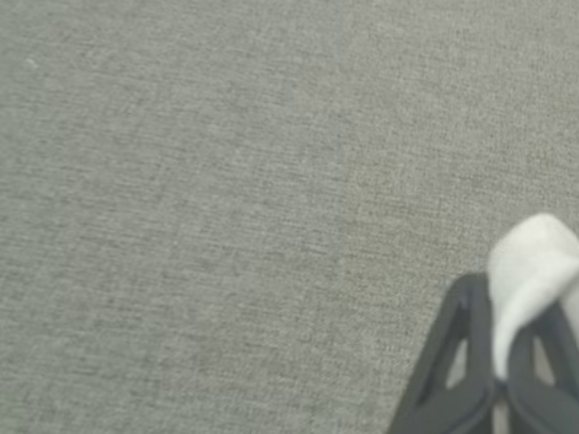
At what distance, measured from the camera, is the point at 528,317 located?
0.265 feet

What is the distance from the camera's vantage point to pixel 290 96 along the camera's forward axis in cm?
26.0

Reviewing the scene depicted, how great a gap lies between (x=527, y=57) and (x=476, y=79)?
3.0 cm

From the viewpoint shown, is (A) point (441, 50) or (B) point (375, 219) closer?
(B) point (375, 219)

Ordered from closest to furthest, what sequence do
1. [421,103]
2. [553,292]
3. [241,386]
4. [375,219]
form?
[553,292], [241,386], [375,219], [421,103]

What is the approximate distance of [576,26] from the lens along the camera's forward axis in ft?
0.984

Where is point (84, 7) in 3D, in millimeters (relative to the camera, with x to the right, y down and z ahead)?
(-73, -78, 302)

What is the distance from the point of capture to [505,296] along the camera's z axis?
84 mm

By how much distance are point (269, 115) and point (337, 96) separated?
0.025 metres

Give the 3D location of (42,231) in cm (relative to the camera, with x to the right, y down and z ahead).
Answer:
(-6.5, 0.4, 22.5)

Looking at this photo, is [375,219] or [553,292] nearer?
[553,292]

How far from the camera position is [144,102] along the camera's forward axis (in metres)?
0.261

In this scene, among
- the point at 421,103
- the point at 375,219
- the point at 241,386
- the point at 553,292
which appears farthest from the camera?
the point at 421,103

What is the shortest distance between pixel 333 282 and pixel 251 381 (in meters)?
0.036

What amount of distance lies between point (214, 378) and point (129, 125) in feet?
0.321

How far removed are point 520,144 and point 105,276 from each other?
0.135 m

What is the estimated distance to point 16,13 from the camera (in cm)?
29.9

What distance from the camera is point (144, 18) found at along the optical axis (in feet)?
0.973

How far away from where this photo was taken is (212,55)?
0.278 m

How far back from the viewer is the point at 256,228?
22.1 centimetres

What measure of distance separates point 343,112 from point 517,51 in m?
0.084

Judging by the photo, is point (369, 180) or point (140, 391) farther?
point (369, 180)

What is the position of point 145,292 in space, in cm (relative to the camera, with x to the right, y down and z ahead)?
(-3.6, 2.0, 20.8)
